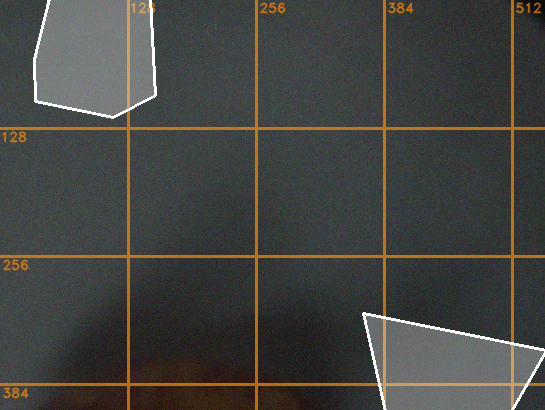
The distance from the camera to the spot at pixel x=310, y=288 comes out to 162 mm.
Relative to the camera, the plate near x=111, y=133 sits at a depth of 159 mm.
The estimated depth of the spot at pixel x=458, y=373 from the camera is 158 mm.
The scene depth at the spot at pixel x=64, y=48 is 150 mm.
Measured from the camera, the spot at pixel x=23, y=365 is 160 mm away.
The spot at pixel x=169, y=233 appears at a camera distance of 161 mm.
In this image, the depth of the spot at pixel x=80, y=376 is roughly 161 mm.
